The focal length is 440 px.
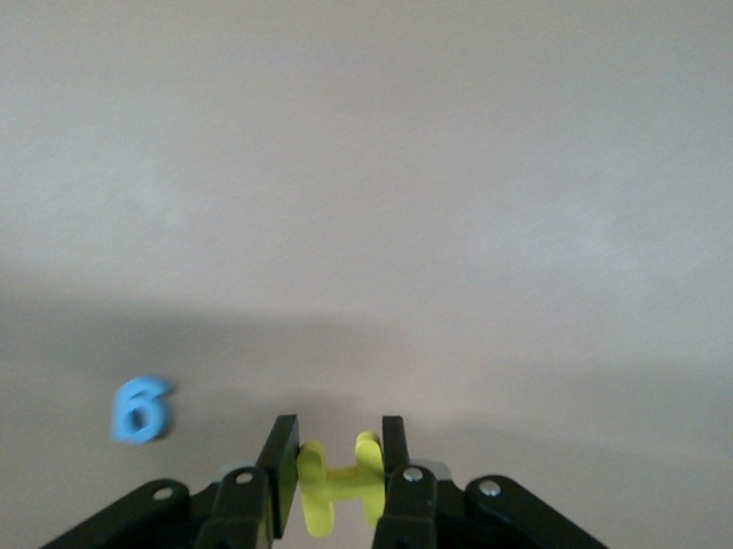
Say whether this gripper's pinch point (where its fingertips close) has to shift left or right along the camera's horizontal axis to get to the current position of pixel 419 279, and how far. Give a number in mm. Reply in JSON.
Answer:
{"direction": "right", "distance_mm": 36}

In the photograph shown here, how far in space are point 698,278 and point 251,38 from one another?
0.850 ft

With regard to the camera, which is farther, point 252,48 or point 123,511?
point 252,48

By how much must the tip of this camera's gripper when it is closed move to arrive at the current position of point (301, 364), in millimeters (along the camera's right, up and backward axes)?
(-24, 15, -63)

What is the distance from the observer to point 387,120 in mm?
228

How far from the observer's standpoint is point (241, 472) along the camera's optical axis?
4.63 inches

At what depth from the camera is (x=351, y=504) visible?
224 mm

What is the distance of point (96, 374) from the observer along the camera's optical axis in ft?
0.767

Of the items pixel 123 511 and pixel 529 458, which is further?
pixel 529 458

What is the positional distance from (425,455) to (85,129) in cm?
25.0

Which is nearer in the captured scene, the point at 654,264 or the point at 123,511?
the point at 123,511

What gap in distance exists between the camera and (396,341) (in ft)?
0.736

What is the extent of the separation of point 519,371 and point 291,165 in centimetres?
15.6

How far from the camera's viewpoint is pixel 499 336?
0.725 feet

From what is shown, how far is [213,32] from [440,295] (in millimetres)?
185

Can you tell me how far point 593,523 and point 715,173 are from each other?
0.599 ft

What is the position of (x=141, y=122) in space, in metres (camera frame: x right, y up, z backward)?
(-0.123, 0.083, -0.237)

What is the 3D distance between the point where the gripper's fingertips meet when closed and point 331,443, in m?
0.067

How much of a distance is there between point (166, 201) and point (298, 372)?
114 millimetres

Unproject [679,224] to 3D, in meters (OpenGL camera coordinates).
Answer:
(0.154, 0.026, -0.217)

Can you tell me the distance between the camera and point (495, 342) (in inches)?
8.71

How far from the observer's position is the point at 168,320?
232mm

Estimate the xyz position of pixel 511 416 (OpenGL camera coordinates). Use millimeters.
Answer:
(71, -70, -219)

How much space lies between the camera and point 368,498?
14.8cm

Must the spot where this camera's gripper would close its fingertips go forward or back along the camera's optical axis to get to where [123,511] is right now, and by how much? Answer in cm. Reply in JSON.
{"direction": "back", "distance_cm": 6.3}
